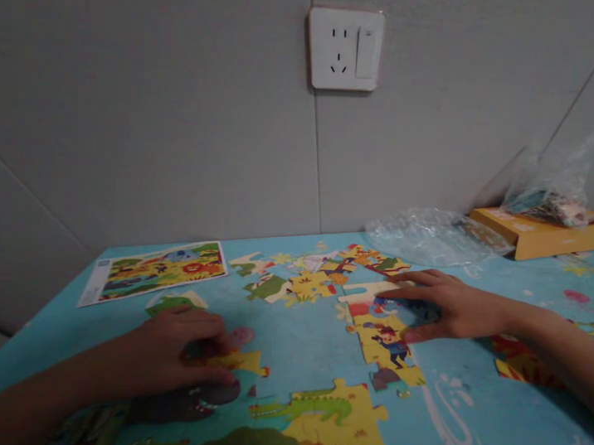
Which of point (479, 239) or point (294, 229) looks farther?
point (294, 229)

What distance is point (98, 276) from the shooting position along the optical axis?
427mm

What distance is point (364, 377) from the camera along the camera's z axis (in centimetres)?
21.8

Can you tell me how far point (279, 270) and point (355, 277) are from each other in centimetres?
11.8

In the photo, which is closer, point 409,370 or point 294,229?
point 409,370

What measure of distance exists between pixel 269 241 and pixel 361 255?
182mm

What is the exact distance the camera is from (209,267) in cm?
42.2

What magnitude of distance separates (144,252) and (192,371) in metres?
0.335

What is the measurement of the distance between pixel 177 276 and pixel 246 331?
17.2 centimetres

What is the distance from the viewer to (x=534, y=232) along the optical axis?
1.189ft

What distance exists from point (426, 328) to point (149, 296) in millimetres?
362

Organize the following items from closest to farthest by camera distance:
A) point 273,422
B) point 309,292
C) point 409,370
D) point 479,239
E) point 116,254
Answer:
point 273,422 < point 409,370 < point 309,292 < point 479,239 < point 116,254

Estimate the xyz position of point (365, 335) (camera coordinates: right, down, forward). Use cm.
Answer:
(7.8, 17.1, 26.5)

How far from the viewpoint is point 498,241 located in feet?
1.195

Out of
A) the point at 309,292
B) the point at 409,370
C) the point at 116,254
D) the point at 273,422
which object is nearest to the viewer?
the point at 273,422

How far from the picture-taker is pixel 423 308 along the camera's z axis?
0.957 ft

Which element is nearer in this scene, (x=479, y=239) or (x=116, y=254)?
(x=479, y=239)

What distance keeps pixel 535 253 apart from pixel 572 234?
0.248 feet

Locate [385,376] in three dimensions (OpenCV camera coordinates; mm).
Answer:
(85, 199, 216)

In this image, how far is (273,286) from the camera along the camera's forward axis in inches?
14.37

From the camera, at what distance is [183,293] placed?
0.374 m

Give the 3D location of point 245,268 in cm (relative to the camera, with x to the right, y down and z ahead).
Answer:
(-7.9, 9.7, 41.4)

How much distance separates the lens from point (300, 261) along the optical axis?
1.378 feet
